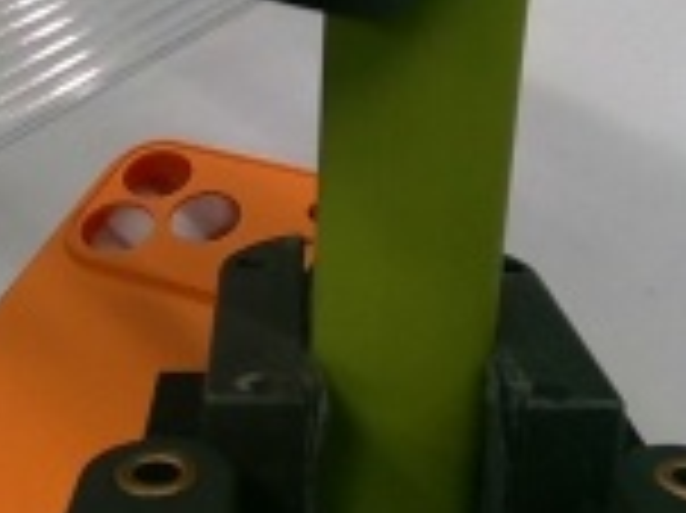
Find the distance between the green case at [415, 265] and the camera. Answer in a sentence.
The green case at [415, 265] sits 8 cm from the camera.
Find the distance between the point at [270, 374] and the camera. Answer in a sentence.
The point at [270, 374] sits 8 cm from the camera.
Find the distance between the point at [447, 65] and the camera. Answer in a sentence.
The point at [447, 65] sits 7 cm from the camera.
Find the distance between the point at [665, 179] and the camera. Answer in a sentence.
The point at [665, 179] sits 25 cm from the camera.
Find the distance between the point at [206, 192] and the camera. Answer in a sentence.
The point at [206, 192] sits 23 cm from the camera.
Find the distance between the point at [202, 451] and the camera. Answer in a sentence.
The point at [202, 451] sits 7 cm from the camera.
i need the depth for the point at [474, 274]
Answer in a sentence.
From the viewpoint of this photo, the point at [474, 274] is 8 cm away.
